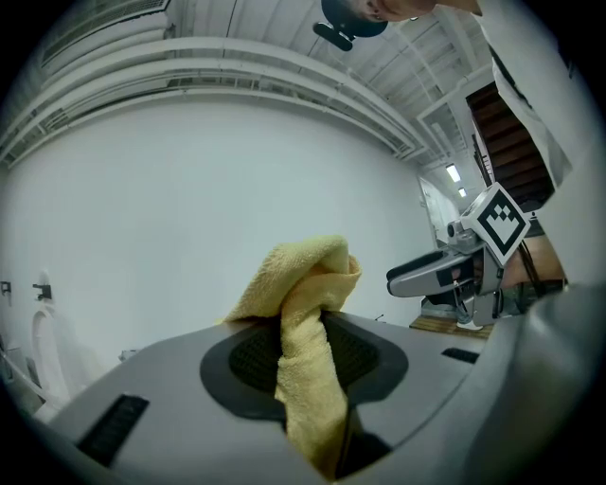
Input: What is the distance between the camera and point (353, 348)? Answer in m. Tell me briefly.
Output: Point (353, 348) has a depth from the camera of 0.069 m.
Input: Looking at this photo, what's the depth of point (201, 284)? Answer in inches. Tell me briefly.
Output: The camera is separated from point (201, 284) by 24.7 in.
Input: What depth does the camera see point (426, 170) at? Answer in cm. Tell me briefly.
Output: Along the camera's viewing axis, point (426, 170) is 226.7 cm out.
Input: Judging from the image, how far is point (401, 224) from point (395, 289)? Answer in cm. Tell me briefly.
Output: In the real scene, point (401, 224) and point (395, 289) are separated by 177.2 cm, point to point.
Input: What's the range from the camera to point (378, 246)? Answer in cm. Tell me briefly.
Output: In this image, the depth of point (378, 246) is roughly 124.4 cm.
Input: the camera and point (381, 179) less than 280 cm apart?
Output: yes
